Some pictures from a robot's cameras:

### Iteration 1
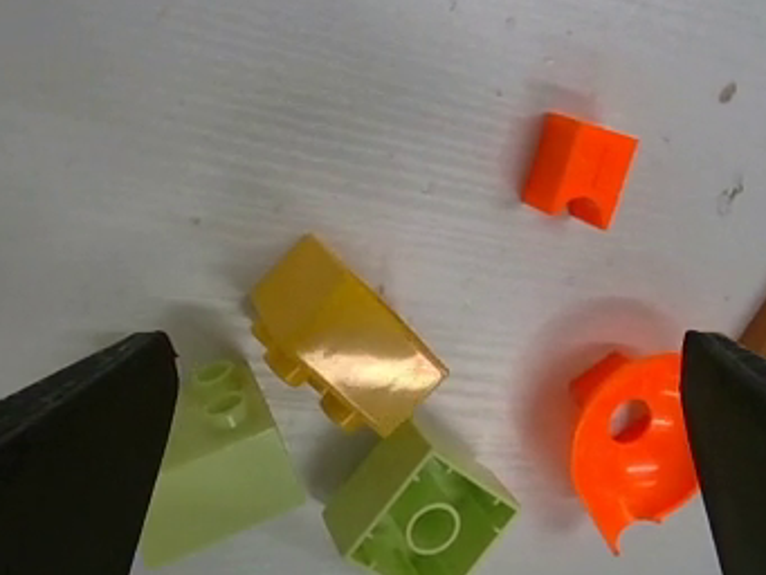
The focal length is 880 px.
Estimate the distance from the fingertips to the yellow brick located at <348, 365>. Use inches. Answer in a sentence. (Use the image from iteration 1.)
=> The yellow brick located at <348, 365> is located 1.0 in from the end effector's fingertips.

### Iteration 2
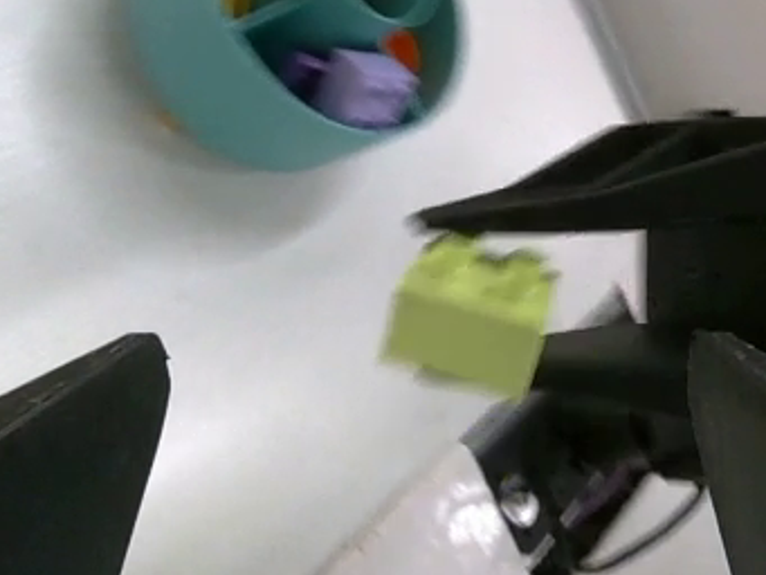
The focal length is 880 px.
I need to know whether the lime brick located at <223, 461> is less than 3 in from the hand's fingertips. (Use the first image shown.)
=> yes

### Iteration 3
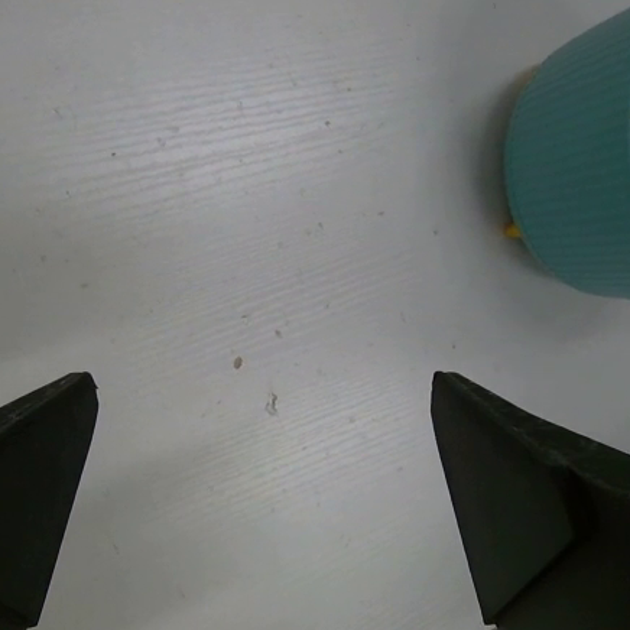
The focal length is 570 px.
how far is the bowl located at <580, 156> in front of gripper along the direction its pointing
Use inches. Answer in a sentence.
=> Counting only the direction the gripper points, the bowl located at <580, 156> is ahead of the jaw tips by 5.3 in.
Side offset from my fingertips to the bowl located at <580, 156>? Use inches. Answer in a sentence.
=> The lateral move that lines the hand up with the bowl located at <580, 156> is 5.5 in to the right.
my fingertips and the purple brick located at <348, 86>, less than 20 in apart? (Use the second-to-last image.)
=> yes
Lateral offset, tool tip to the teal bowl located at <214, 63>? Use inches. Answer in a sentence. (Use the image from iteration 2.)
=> The horizontal offset in the image from the tool tip to the teal bowl located at <214, 63> is 3.7 in to the left.
